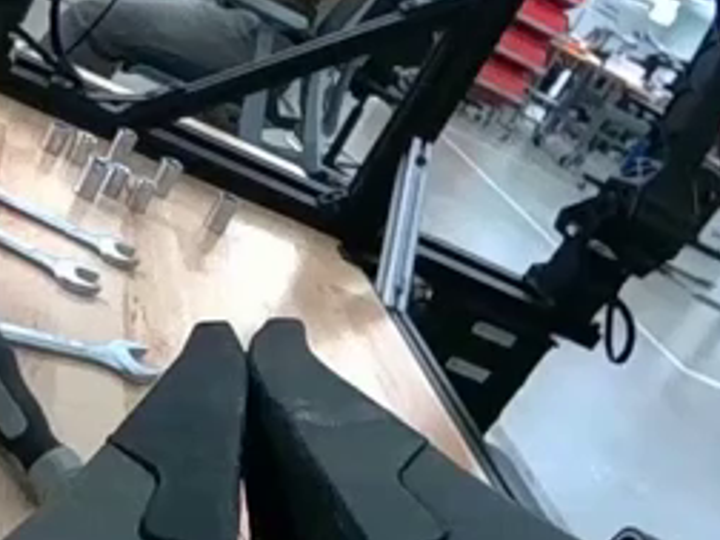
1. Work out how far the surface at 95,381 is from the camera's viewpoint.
430 millimeters
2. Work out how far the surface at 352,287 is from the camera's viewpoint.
749 millimeters
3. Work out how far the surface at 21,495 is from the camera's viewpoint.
339 millimeters
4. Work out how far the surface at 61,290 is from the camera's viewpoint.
486 millimeters
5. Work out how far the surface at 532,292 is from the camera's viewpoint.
958 millimeters
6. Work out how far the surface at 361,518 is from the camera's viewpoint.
66 millimeters
